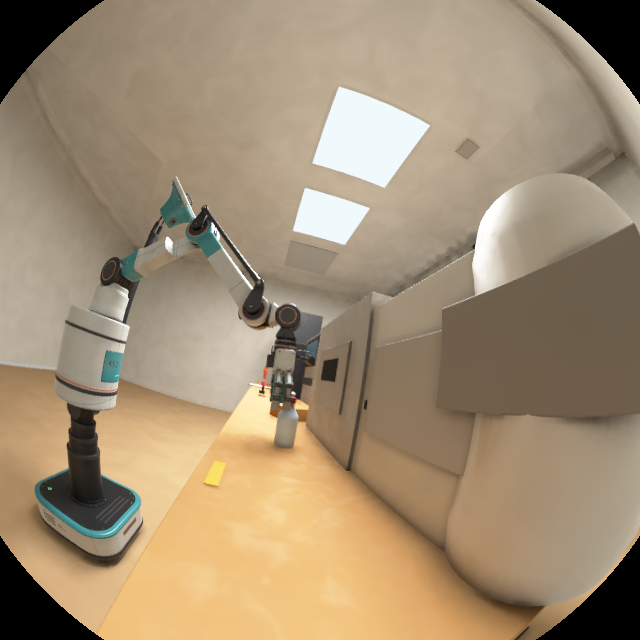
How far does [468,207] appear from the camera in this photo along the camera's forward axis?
2061 mm

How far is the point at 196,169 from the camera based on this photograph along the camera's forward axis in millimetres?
2108

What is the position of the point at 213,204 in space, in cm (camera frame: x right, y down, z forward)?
(-150.2, -162.9, 276.9)

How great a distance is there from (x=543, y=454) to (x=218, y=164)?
3.01 m

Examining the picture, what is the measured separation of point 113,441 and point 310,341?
2.08 m

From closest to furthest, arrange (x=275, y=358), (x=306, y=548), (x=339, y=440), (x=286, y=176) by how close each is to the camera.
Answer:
(x=306, y=548) < (x=339, y=440) < (x=275, y=358) < (x=286, y=176)

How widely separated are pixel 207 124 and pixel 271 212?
150.8cm

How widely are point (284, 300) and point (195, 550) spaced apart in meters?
4.95

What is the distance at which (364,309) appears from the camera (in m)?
0.57

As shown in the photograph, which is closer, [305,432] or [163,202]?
[305,432]

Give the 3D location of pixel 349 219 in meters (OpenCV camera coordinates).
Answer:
(0.379, -1.292, 2.787)

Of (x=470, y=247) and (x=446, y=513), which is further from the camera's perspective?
(x=470, y=247)

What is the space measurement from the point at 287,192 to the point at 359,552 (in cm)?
294.8

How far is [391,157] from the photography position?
174.3cm

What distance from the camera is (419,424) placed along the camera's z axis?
27.4 cm

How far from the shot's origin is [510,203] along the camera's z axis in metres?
0.17

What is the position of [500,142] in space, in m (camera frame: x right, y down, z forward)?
(1.573, -1.547, 1.157)

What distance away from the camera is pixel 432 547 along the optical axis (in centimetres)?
15.7

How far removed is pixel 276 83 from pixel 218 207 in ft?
6.69

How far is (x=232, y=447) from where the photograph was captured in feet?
1.49

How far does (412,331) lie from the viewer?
363 mm

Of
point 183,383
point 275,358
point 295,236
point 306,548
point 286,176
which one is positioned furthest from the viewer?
point 183,383

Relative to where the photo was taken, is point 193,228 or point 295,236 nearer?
point 193,228
